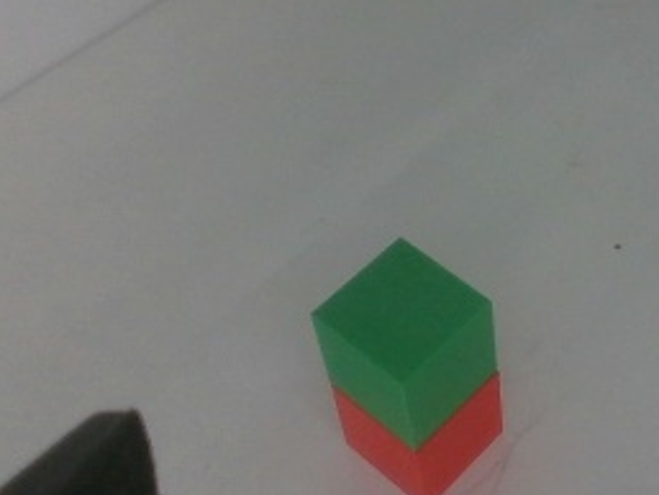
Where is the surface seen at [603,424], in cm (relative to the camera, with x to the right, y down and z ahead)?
(12.7, 8.3, 53.3)

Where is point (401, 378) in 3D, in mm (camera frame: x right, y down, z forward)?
(27, 49, 435)

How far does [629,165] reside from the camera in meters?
0.631

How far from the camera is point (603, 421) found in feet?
1.751

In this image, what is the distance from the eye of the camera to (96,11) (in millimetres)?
727

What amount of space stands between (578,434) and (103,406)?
235 mm

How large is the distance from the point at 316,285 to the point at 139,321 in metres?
0.094

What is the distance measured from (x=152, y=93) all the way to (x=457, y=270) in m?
0.247

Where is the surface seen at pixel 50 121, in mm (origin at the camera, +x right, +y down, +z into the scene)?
(-170, -78, 743)

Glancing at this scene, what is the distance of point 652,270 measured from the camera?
1.909 ft

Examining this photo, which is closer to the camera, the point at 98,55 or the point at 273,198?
the point at 273,198

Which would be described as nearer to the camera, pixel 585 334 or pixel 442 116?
pixel 585 334

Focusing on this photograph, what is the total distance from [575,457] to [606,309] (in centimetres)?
8.5

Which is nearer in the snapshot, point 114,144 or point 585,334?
point 585,334

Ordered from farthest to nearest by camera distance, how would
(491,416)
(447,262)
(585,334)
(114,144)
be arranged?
(114,144) > (447,262) > (585,334) > (491,416)

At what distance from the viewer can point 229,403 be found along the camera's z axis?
1.927 feet

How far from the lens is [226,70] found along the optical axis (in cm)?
75.0

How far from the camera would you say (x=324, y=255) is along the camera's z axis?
0.642m

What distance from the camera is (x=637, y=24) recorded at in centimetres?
70.3

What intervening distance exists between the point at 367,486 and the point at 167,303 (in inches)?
6.51

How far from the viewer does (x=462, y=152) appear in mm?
667

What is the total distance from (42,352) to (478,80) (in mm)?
293

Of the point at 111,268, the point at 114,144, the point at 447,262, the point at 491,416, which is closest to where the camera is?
the point at 491,416
